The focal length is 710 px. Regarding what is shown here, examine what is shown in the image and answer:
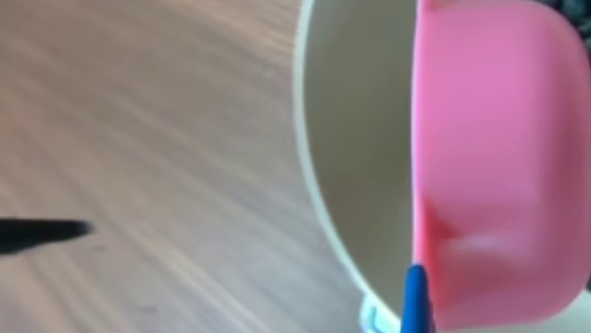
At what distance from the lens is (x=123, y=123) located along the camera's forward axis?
0.477 m

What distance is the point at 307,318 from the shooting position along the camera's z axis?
1.234 ft

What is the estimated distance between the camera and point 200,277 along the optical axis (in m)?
0.434

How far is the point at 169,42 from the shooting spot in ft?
1.441

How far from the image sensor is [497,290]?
132mm

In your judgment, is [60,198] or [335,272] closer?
[335,272]

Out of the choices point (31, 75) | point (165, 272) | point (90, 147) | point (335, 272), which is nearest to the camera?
point (335, 272)

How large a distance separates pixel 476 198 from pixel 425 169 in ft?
0.035

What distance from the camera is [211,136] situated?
0.420 meters

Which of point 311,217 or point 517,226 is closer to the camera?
point 517,226

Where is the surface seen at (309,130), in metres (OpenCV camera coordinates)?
(0.006, -0.011, 0.230)

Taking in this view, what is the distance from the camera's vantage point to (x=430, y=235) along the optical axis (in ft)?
0.421

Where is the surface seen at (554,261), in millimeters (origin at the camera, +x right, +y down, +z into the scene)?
(50, 18, 130)

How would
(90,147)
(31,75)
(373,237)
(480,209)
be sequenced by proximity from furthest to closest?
(31,75) > (90,147) > (373,237) > (480,209)

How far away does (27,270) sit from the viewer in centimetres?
57.3

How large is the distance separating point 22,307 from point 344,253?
0.431m

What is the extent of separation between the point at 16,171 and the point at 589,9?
18.60 inches

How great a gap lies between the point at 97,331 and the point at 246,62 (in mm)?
233

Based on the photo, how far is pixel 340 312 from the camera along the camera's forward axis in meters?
0.360

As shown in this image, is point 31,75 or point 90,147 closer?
point 90,147

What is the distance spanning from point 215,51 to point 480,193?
11.93 inches

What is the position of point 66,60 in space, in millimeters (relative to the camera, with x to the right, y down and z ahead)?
(-149, -71, 517)

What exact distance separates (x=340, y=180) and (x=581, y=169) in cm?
11.0
